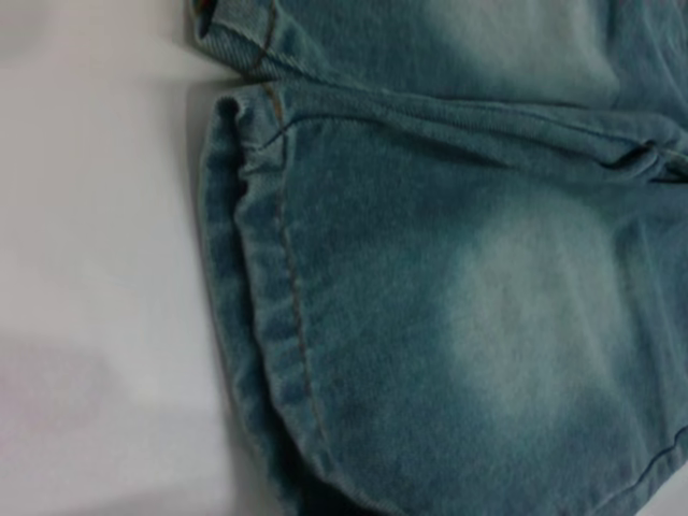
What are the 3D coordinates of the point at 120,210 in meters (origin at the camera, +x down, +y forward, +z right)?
(-0.012, 0.151, -0.050)

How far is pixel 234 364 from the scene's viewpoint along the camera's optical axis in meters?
0.17

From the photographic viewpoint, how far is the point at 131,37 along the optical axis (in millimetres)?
157

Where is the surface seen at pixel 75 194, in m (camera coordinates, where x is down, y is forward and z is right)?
(-0.015, 0.144, -0.057)

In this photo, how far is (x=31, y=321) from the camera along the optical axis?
13.5cm

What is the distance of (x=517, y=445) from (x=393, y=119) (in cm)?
14.0

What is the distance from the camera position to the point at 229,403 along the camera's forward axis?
0.17 meters

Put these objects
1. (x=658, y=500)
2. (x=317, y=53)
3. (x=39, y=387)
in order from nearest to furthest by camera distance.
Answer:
(x=39, y=387), (x=317, y=53), (x=658, y=500)

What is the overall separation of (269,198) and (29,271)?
0.204ft

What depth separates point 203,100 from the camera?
0.17 metres

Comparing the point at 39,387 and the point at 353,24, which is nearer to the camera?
the point at 39,387

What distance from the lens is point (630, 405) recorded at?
0.33 meters

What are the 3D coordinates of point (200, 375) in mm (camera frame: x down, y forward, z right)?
(28, 162, -34)

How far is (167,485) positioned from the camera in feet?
0.50

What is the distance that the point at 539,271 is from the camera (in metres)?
0.28

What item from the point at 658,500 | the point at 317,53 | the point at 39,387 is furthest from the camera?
the point at 658,500

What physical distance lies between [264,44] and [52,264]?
76mm

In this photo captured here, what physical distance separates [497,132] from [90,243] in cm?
13.1

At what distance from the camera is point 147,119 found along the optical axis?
0.16 metres

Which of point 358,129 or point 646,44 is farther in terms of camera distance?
point 646,44

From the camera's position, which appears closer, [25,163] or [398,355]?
[25,163]

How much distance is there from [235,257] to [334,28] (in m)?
0.08

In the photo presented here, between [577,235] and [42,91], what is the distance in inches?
9.59
